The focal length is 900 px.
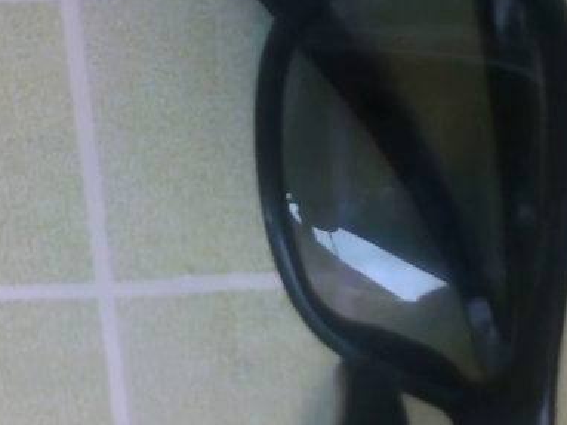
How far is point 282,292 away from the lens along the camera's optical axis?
14.9 cm

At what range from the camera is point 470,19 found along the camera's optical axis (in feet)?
0.438

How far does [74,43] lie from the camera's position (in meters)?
0.137

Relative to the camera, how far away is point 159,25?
137mm

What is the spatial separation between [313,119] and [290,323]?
35 mm

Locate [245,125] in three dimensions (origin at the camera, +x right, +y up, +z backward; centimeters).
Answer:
(-0.6, 1.4, -14.2)

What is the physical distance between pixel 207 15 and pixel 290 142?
2.3 centimetres

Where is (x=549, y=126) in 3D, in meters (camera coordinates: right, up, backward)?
(0.039, 0.012, -0.136)

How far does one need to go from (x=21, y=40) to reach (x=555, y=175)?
83 mm

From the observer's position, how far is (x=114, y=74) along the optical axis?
139mm

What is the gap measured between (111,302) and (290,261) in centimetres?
3.1

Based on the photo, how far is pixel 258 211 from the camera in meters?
0.145

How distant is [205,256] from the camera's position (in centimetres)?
14.7

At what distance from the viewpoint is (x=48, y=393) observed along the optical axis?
0.503 ft

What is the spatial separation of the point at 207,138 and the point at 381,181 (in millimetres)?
28

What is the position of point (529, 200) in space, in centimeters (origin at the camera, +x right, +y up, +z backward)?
(3.7, 0.2, -13.9)

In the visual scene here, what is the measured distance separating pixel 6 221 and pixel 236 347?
0.044 metres

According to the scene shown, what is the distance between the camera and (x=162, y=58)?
5.45 inches
